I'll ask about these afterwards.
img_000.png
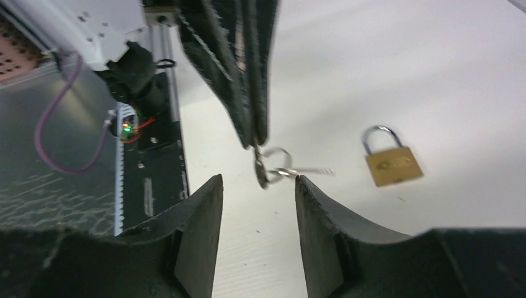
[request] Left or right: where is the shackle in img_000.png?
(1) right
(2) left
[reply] 1
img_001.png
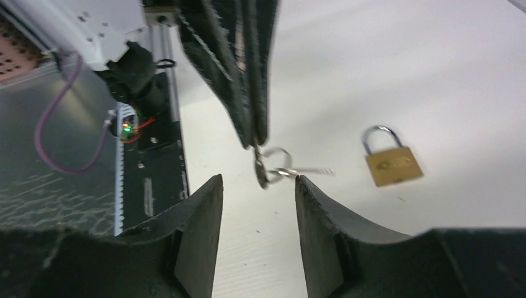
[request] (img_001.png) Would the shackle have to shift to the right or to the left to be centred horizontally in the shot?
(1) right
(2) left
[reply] 2
